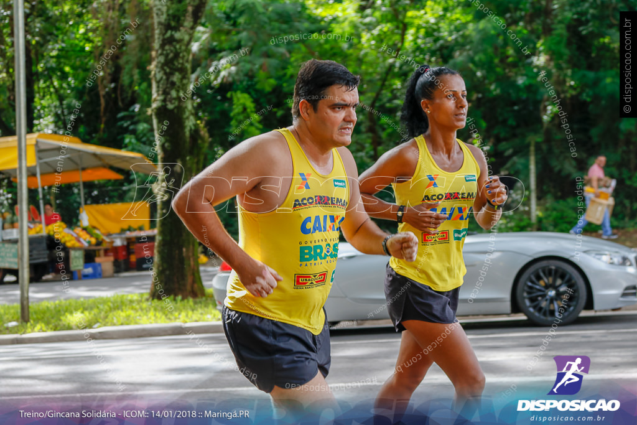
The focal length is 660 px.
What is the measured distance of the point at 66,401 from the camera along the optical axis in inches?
181

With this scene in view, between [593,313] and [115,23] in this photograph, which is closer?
[593,313]

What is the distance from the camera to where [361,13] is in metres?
12.3

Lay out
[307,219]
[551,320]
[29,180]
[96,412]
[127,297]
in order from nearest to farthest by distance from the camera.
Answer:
1. [307,219]
2. [96,412]
3. [551,320]
4. [127,297]
5. [29,180]

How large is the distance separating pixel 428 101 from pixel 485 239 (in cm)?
373

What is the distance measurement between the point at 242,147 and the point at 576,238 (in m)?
5.28

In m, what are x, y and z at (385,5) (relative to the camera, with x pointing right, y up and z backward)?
(1.27, 3.90, -12.43)

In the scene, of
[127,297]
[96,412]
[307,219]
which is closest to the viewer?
[307,219]

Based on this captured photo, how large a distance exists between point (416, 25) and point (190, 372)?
369 inches

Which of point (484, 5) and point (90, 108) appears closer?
point (484, 5)

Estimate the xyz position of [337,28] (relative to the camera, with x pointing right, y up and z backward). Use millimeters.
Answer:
(328, 3182, -11398)

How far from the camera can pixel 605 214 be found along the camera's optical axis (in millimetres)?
13375

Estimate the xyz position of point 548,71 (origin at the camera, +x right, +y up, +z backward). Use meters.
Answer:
(4.69, 2.87, -13.45)

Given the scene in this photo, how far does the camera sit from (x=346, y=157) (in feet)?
8.78

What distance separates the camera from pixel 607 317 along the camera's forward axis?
23.7 ft

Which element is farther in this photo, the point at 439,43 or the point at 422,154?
the point at 439,43

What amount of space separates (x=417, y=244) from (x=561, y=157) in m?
12.5

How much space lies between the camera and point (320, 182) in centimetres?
240

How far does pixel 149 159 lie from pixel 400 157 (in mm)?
11551

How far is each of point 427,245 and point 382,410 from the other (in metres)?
0.79

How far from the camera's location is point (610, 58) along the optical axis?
517 inches

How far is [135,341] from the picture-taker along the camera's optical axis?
7203 millimetres

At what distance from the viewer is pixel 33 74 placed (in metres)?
18.2
